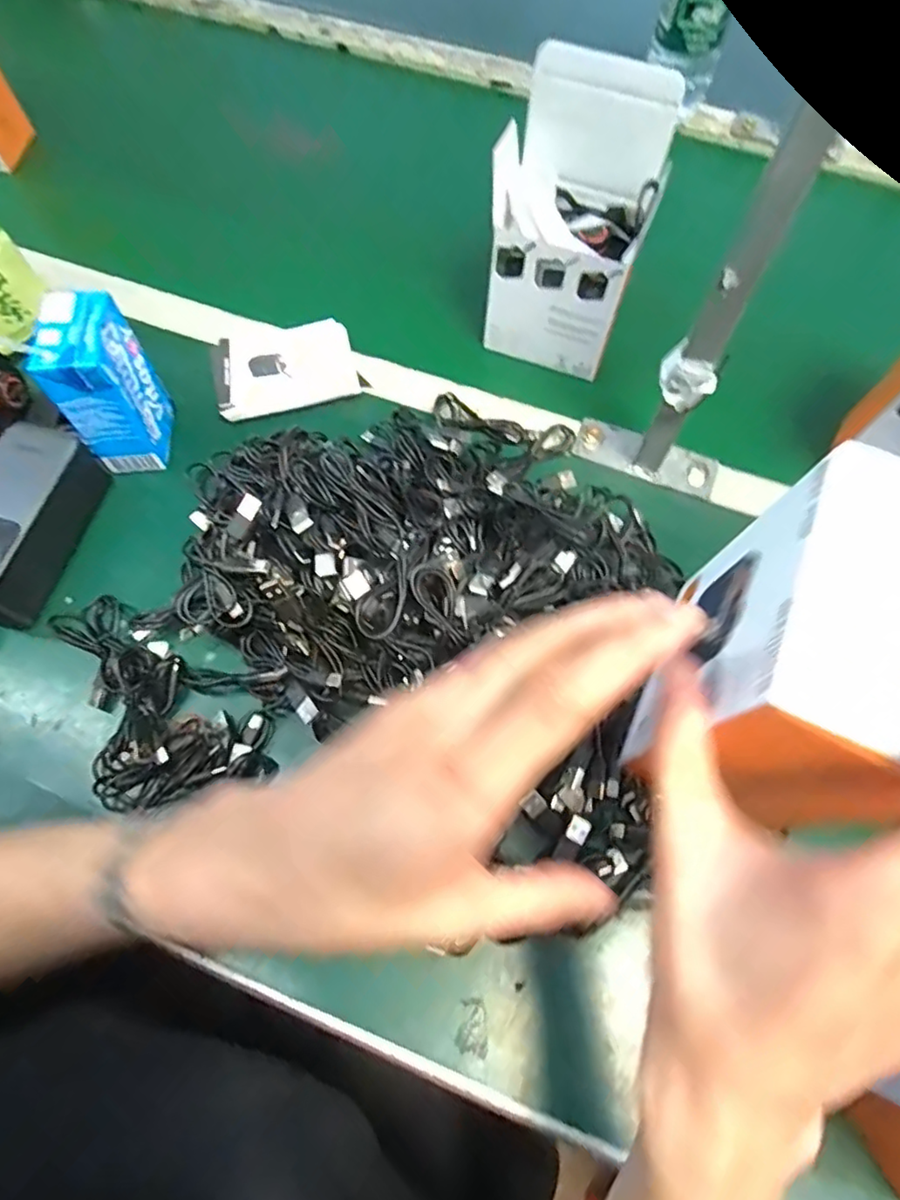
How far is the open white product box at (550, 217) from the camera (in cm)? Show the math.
Endpoints: (615, 55), (517, 360)
True size ≈ 23.4 cm
Size in the image = sqrt((615 - 517)^2 + (360 - 55)^2) = 320 px
Focal length ≈ 620 px
Depth = focal length * true size / size in the image = 620 * 23.4 / 320 = 45.3 cm
